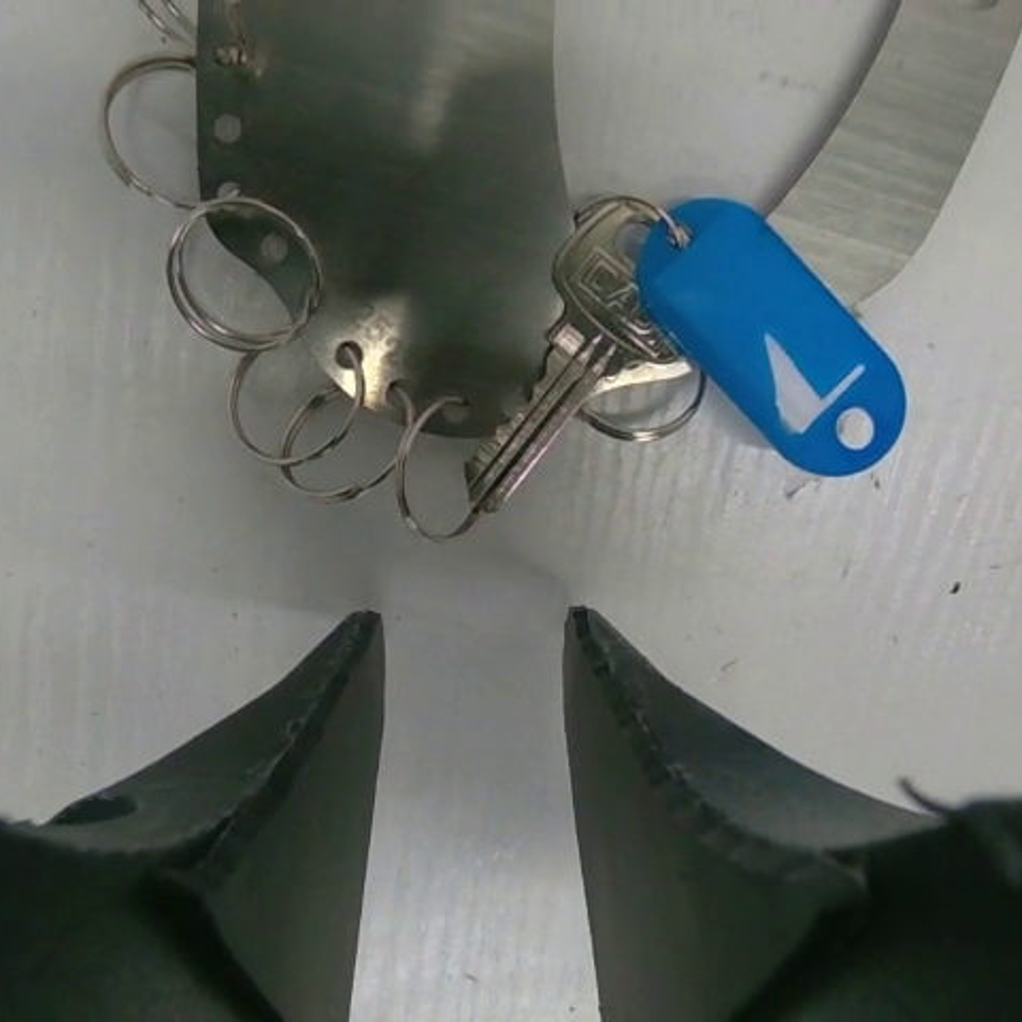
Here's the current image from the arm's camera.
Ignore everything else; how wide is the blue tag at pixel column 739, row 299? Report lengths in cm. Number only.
2.1
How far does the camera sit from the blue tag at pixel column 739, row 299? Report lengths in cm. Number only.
13.6
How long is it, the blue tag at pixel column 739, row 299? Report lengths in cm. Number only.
4.4
